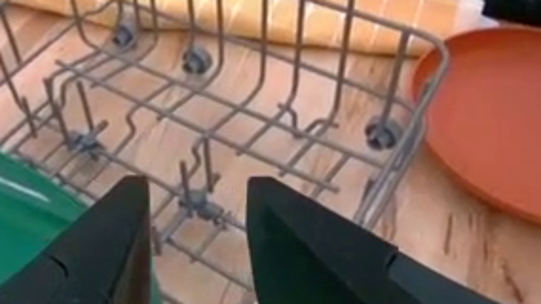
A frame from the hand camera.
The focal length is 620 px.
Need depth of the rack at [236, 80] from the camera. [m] 0.55 meters
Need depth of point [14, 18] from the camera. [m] 0.58 meters
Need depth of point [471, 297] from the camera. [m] 0.07 meters
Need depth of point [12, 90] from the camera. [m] 0.50 meters
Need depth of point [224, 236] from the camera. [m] 0.44 meters
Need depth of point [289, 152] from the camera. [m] 0.50 meters
